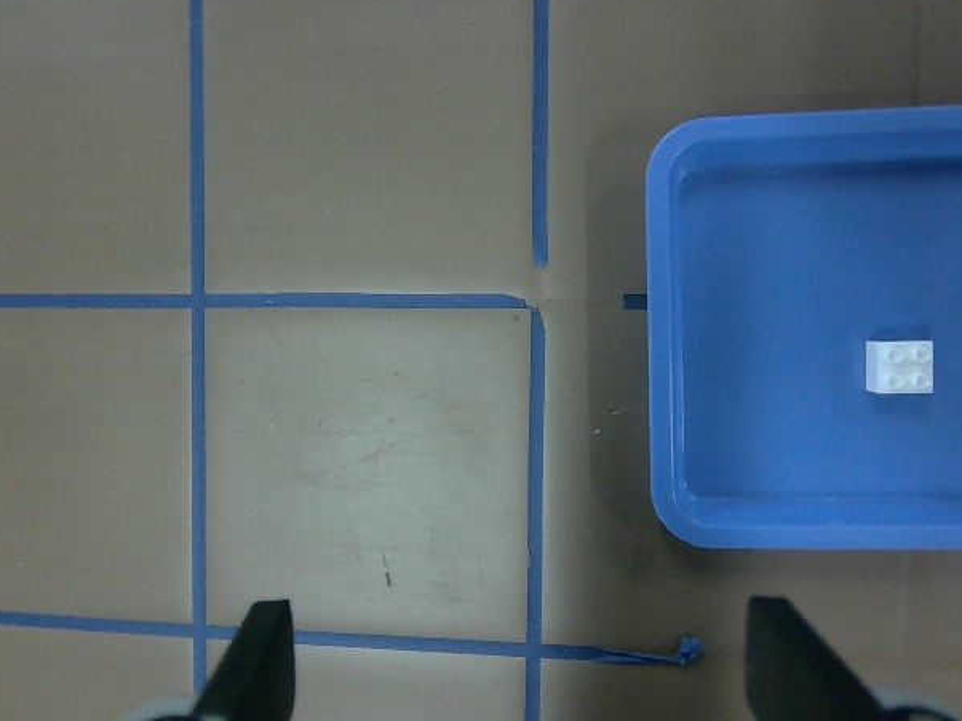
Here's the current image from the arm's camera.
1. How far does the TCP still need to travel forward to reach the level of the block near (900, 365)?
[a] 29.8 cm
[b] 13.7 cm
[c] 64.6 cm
a
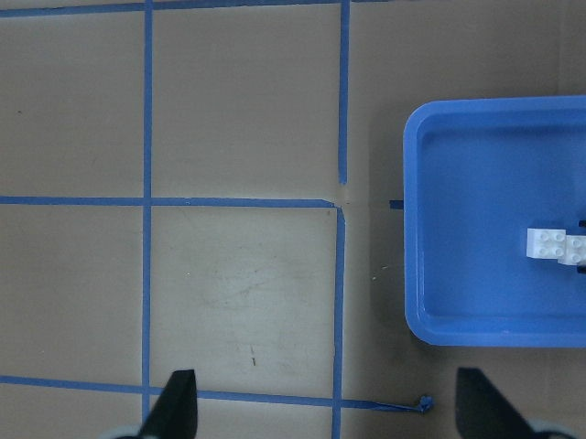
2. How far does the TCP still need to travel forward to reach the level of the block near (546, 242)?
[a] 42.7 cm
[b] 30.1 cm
b
